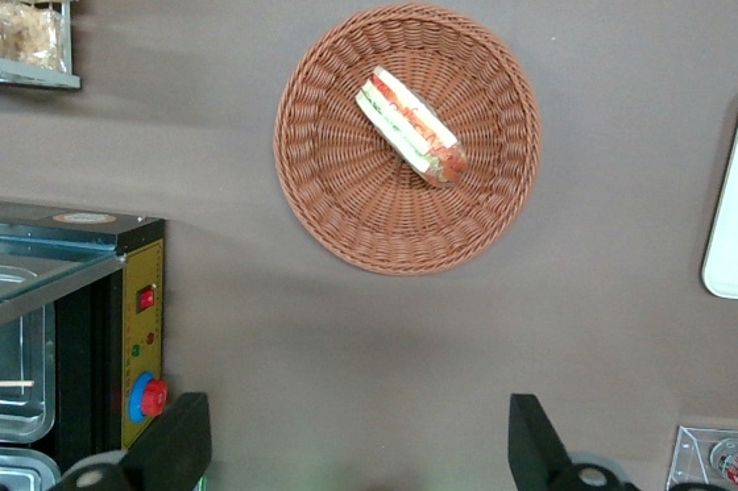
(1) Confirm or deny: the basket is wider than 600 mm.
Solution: no
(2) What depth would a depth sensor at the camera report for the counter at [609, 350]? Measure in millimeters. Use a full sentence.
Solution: The distance from the camera to the counter is 668 mm.
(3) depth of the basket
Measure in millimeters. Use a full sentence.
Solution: The distance between the lens and the basket is 595 mm.
